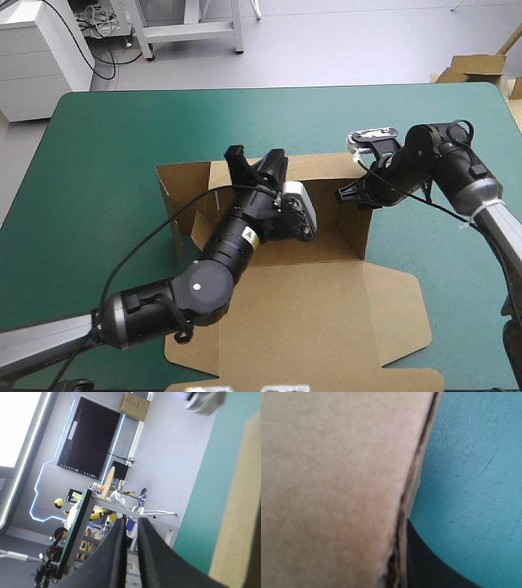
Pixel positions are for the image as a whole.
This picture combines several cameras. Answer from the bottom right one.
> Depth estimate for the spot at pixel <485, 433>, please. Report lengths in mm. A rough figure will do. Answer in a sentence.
The distance between the lens and the spot at pixel <485, 433> is 227mm.
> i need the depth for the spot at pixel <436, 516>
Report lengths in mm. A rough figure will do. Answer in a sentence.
The z-distance from the camera to the spot at pixel <436, 516> is 243mm.
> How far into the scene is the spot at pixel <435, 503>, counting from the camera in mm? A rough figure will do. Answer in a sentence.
The estimated depth of the spot at pixel <435, 503> from the camera is 242mm.
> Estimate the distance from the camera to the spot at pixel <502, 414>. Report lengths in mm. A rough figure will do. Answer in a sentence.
The z-distance from the camera to the spot at pixel <502, 414> is 223mm.
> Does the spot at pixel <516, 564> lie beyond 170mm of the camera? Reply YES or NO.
YES
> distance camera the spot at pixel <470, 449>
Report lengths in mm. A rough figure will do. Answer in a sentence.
The estimated depth of the spot at pixel <470, 449> from the camera is 231mm.
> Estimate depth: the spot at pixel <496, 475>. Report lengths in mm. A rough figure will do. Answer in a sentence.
In this image, the depth of the spot at pixel <496, 475> is roughly 229mm.
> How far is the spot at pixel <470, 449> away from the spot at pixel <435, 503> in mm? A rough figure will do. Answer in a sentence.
Measured point to point, the spot at pixel <470, 449> and the spot at pixel <435, 503> are 73mm apart.
